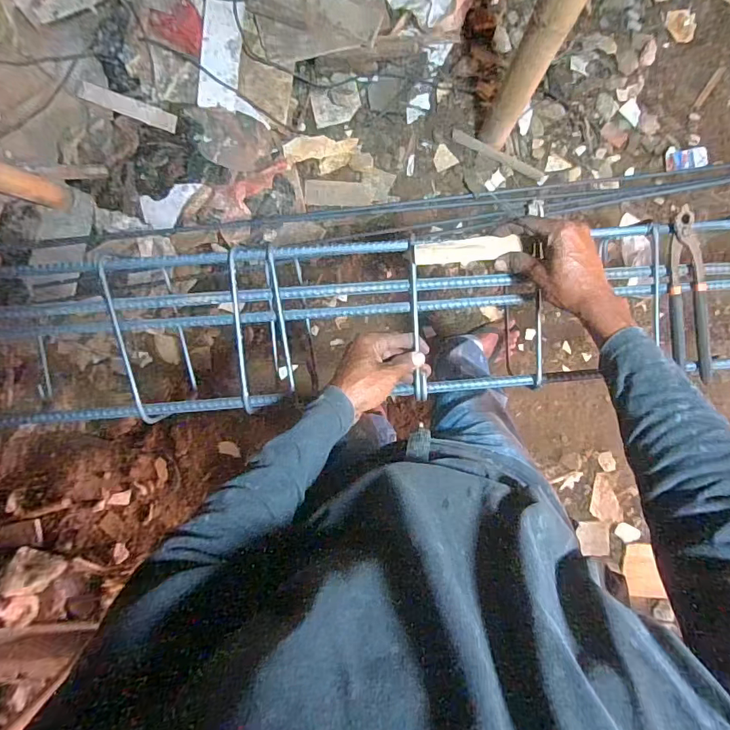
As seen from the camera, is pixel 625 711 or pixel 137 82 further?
pixel 137 82

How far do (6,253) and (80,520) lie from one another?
0.827m

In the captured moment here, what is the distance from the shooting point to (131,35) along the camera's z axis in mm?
1223

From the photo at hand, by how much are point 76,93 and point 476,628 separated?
5.185 feet

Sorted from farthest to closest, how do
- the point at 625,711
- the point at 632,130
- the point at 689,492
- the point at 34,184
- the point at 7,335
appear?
the point at 7,335 > the point at 34,184 > the point at 632,130 > the point at 689,492 > the point at 625,711

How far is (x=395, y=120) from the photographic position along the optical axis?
1.305 metres

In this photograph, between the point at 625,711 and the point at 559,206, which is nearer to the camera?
the point at 625,711

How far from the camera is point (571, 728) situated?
7.67 inches

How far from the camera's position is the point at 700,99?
116.3 cm

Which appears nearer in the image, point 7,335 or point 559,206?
point 559,206

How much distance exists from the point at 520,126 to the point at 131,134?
42.71 inches

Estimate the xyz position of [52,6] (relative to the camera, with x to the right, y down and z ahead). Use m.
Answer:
(-0.787, -0.934, 1.227)

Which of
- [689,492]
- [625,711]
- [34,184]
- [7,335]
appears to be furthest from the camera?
[7,335]

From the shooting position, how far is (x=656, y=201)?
3.892 ft

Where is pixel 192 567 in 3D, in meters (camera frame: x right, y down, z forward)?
(-0.121, 0.146, 0.372)

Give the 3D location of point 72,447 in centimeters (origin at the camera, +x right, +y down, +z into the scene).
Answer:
(-85.5, 23.3, 153.3)

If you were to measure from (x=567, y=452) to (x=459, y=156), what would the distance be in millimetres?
921

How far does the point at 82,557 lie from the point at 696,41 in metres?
2.387

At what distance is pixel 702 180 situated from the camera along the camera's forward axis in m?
1.164

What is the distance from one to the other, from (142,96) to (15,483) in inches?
47.70

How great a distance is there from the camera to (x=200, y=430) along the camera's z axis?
1.472 meters

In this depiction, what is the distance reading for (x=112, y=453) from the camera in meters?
1.508

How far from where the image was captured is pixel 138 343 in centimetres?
146.8
